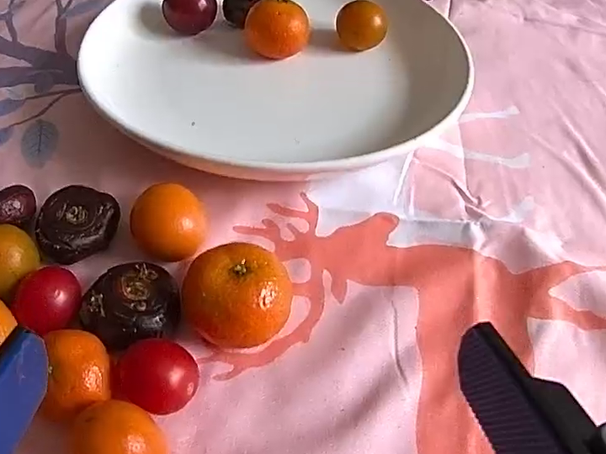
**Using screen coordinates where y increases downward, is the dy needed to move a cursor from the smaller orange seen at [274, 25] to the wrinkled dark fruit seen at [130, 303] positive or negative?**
positive

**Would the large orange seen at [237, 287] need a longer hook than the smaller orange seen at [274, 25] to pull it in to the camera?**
no

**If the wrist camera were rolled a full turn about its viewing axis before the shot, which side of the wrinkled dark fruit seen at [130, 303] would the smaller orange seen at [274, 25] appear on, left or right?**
right

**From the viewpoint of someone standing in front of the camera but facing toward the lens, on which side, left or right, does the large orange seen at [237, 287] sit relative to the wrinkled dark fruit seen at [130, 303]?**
left

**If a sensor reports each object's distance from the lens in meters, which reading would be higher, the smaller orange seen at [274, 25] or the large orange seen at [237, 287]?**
the smaller orange

